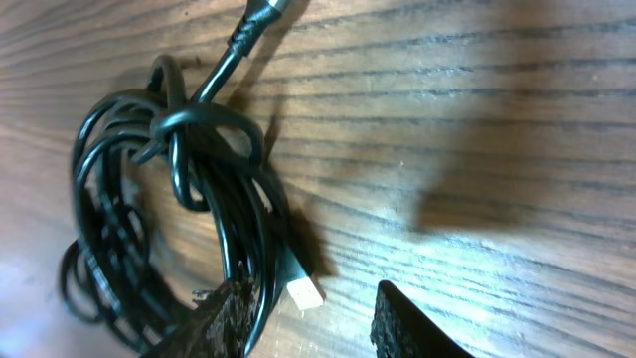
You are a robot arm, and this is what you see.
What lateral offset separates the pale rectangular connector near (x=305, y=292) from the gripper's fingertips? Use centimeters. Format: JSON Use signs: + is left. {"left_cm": 0.4}
